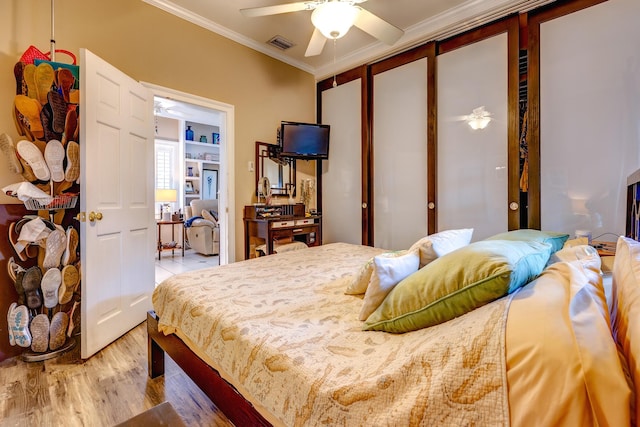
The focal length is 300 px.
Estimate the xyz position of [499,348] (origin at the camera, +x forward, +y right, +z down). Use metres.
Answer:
(0.61, 0.37, 0.28)

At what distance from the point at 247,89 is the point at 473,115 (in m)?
2.58

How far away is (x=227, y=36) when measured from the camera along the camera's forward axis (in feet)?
11.2

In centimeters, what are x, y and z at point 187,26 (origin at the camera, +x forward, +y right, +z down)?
(309, -137, -194)

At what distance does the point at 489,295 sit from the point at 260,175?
3.35 m

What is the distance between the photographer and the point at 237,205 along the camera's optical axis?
11.8ft

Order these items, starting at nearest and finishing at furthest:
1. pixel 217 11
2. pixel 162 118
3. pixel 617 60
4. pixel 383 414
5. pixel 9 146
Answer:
pixel 383 414, pixel 9 146, pixel 617 60, pixel 217 11, pixel 162 118

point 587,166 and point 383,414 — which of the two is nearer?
point 383,414

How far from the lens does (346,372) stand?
32.6 inches

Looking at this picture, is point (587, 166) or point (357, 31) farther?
point (357, 31)

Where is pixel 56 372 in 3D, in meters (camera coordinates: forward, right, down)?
(1.91, -1.69, 1.02)

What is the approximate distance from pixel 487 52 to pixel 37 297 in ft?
13.9

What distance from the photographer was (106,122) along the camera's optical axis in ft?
7.39

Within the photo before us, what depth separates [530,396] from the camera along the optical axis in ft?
1.80

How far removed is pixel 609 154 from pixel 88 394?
397 centimetres

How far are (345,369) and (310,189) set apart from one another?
3.68 meters

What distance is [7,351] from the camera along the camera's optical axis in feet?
6.78

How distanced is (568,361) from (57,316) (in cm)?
280

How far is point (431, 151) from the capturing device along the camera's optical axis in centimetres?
329

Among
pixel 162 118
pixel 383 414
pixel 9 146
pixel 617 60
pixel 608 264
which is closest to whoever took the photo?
pixel 383 414

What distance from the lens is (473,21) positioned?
115 inches

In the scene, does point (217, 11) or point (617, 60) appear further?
point (217, 11)

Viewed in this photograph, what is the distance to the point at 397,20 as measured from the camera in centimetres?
316
